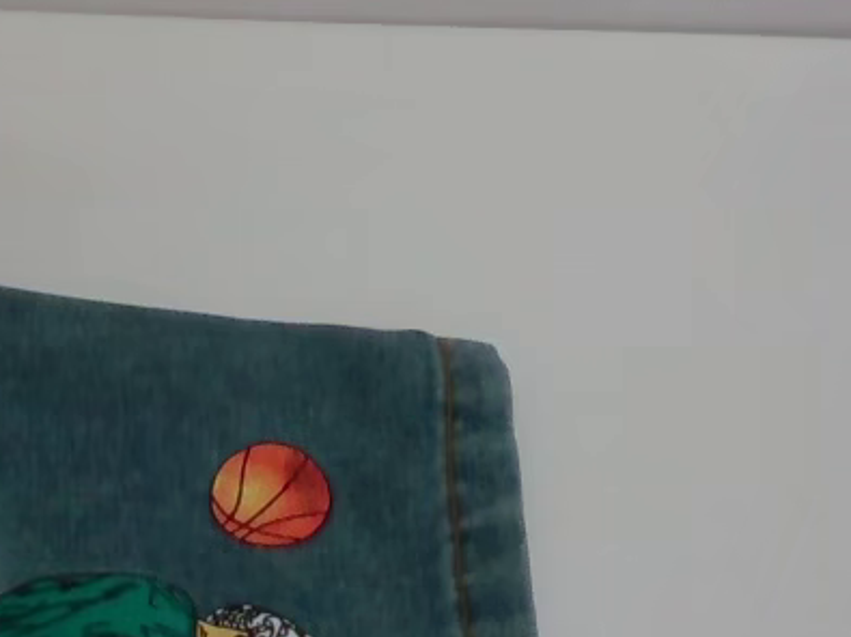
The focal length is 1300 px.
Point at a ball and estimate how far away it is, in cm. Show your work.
Location: (270, 493)
Edges: (212, 494), (330, 494)
Size in the image = 330 - 212 = 118 px
Physical size ~ 2.7 cm
Depth = focal length * physical size / size in the image = 1300 * 2.7 / 118 = 29.7 cm
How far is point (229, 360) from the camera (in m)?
0.314
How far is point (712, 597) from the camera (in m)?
0.289
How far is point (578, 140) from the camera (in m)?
0.376
